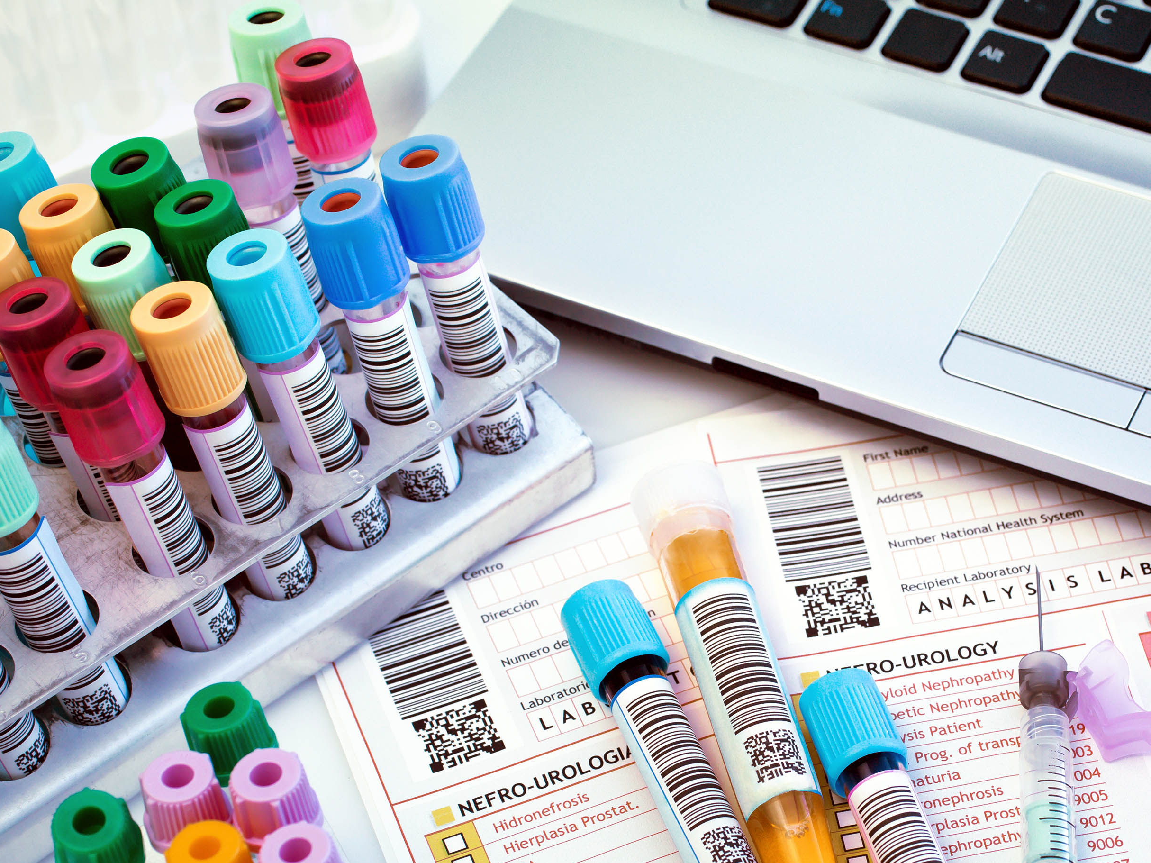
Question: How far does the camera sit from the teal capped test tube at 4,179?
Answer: 41 centimeters

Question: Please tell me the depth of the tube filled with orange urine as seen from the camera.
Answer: 44 centimeters

